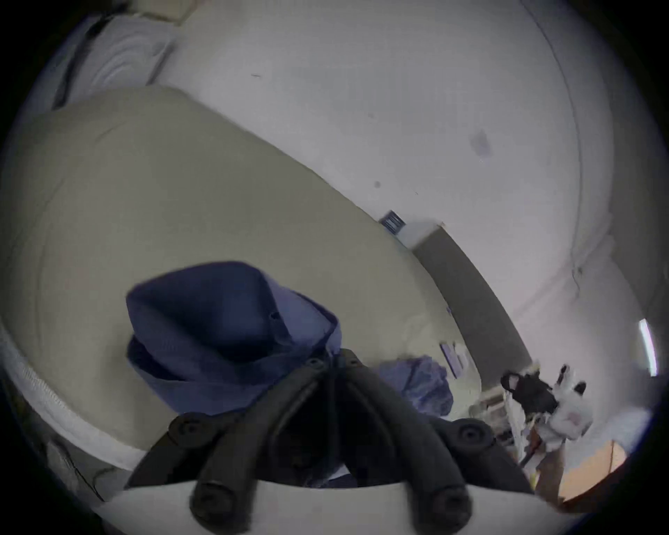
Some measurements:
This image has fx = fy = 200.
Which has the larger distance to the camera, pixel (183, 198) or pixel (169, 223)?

pixel (183, 198)

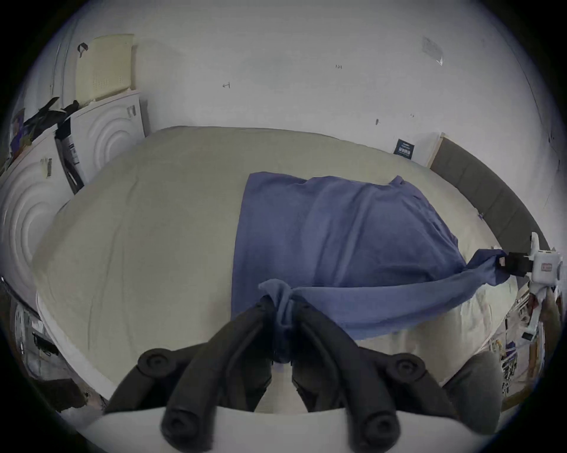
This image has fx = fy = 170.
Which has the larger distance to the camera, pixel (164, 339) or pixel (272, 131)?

pixel (272, 131)

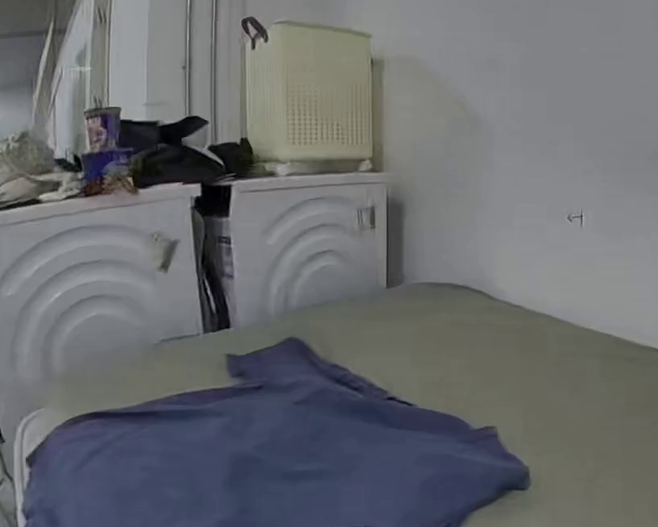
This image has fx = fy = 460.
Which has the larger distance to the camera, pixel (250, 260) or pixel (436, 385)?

pixel (250, 260)

